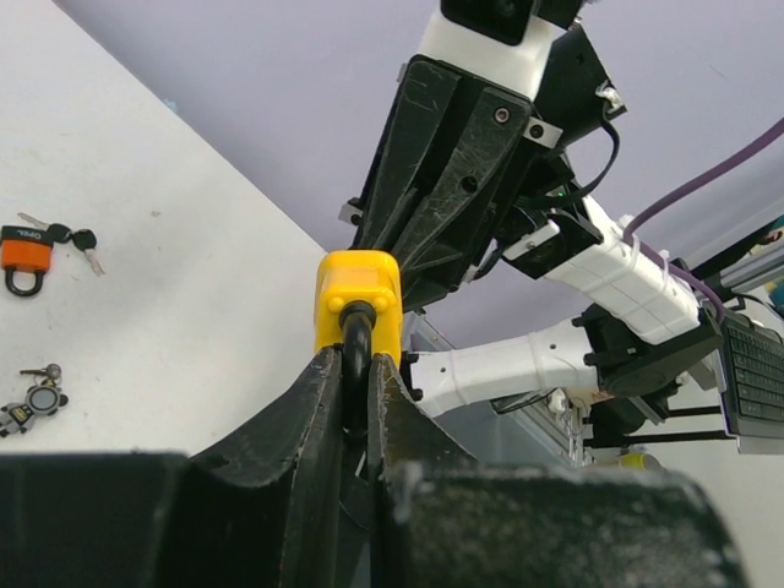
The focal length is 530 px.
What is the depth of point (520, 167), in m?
0.25
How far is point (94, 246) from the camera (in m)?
0.60
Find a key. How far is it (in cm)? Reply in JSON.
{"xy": [85, 239], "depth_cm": 58.4}
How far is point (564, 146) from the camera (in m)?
0.31
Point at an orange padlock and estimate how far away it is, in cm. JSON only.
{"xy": [26, 244], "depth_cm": 52.7}
